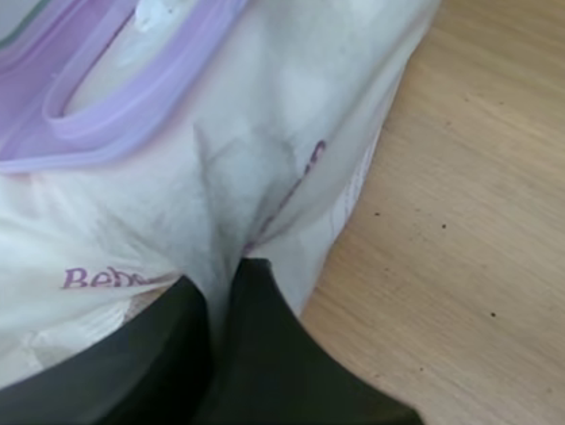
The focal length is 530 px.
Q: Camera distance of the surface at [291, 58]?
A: around 127 mm
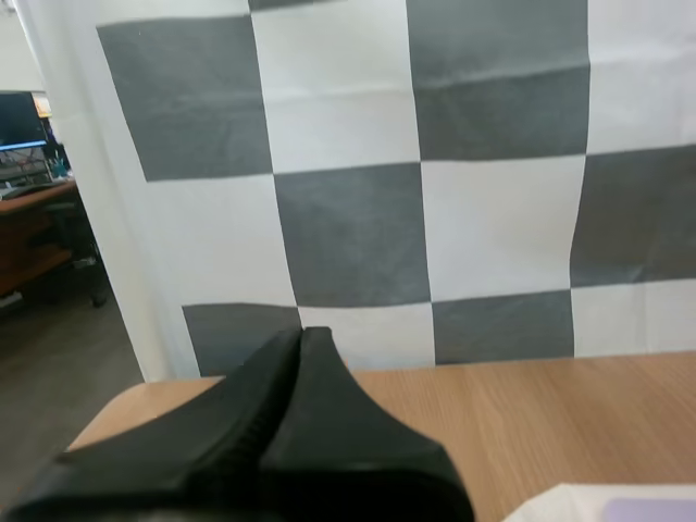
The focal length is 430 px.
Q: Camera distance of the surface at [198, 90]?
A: around 419 mm
